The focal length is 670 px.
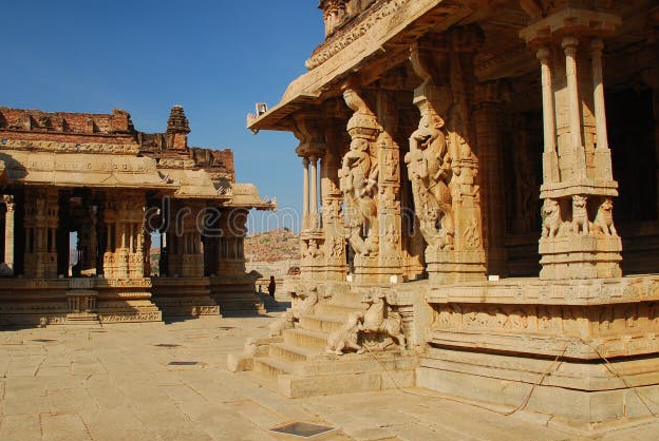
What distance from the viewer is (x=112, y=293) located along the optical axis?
700 inches

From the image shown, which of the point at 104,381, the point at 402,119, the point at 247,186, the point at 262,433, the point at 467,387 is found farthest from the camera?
the point at 247,186

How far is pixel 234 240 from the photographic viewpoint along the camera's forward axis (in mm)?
24413

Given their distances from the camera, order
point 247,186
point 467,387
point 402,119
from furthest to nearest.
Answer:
point 247,186, point 402,119, point 467,387

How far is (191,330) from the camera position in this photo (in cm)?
1597

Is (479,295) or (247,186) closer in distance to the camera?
(479,295)

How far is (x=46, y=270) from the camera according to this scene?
1755 centimetres

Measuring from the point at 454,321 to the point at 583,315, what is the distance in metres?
1.82

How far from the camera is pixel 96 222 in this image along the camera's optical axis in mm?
23729

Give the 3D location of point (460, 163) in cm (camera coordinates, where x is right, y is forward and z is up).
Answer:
(158, 813, 70)

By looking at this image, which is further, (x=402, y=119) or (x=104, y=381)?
(x=402, y=119)

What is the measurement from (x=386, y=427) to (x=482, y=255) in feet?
10.1

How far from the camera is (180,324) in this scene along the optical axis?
1763cm

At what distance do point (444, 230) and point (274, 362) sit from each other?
8.99 feet

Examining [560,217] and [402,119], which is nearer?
[560,217]

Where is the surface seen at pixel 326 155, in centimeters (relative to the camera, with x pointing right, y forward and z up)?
(-5, 1146, 111)

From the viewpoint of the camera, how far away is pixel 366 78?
374 inches

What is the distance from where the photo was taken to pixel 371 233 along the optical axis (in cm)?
960

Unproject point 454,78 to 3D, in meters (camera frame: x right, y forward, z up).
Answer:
(1.53, 8.25, 1.74)

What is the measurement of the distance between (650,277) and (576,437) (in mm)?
1739

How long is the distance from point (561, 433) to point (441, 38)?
15.7 ft

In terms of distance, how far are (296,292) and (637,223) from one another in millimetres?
5052

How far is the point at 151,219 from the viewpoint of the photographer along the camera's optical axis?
23221 millimetres
